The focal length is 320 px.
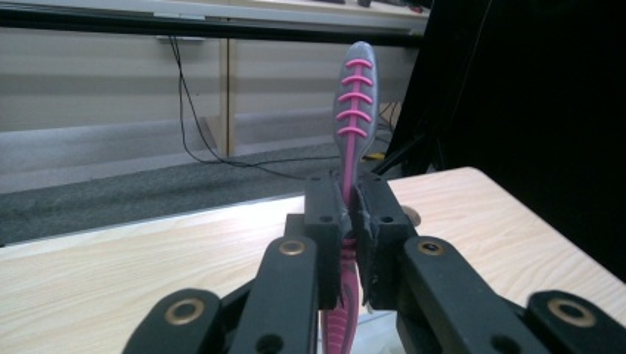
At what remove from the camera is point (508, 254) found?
18.90 inches

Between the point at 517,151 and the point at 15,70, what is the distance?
1.77 m

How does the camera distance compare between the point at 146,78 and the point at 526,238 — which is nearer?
the point at 526,238

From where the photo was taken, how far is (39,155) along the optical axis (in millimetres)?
1406

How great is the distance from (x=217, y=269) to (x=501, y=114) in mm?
1251

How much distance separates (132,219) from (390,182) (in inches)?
44.34

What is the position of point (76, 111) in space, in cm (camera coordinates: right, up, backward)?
(-89.4, 24.9, -119.8)

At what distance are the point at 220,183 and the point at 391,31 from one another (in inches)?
41.81

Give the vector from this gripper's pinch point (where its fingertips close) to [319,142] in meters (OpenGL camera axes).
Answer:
(0.029, 0.218, -1.827)

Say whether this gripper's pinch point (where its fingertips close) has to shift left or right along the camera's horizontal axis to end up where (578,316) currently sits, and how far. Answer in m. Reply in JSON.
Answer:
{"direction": "right", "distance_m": 0.036}

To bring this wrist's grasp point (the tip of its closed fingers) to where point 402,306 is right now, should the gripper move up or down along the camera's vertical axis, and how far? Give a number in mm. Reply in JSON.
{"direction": "down", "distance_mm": 24}

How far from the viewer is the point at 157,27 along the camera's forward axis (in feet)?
2.77

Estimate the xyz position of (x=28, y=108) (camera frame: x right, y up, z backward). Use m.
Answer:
(-1.011, 0.245, -1.129)

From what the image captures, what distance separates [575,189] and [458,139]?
493 millimetres

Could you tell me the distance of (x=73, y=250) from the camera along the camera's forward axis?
37.2 cm

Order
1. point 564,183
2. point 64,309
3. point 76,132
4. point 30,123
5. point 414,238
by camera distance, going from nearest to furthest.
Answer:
point 414,238
point 64,309
point 564,183
point 30,123
point 76,132

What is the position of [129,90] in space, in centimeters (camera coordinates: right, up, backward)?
(-71.4, 33.6, -123.4)

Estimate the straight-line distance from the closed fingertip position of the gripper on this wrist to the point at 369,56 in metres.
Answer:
0.05

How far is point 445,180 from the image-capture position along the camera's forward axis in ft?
1.99

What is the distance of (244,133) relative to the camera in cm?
174.5

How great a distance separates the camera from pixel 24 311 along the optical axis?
31.2 centimetres

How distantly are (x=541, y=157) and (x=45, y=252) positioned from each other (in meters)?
1.35

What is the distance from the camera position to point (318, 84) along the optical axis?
63.40 inches

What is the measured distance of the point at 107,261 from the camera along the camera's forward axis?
0.37m

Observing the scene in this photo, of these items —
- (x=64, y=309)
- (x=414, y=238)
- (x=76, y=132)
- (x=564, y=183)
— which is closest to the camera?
(x=414, y=238)

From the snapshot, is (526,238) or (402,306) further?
(526,238)

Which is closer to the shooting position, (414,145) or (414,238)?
(414,238)
